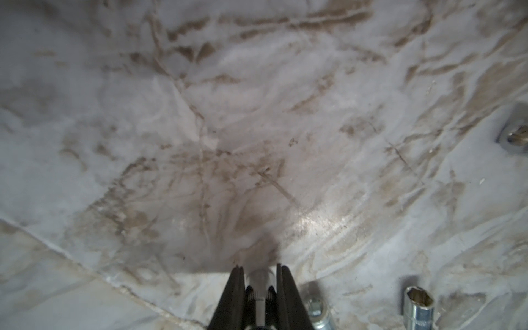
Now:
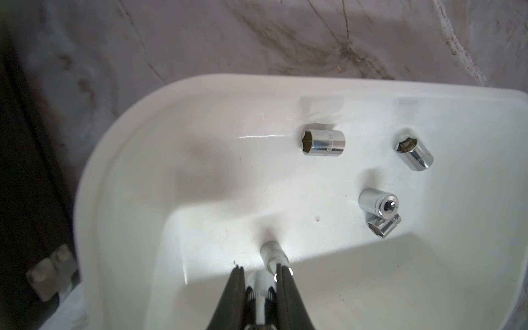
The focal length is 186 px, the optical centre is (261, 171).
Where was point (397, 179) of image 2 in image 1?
out of view
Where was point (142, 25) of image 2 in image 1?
out of view
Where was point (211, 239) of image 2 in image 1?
out of view
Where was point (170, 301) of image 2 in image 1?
out of view
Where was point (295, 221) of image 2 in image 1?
out of view
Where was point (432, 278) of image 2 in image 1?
out of view
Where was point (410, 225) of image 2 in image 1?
out of view
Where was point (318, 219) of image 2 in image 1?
out of view
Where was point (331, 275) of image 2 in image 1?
out of view
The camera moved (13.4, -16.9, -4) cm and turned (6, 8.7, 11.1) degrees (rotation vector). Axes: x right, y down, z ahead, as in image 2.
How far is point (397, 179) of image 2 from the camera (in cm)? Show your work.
Match in image 1: out of view, so can't triangulate
Depth by eye ≈ 16.5 cm
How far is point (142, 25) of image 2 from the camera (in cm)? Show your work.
Match in image 1: out of view, so can't triangulate
Depth by eye ≈ 10.4 cm
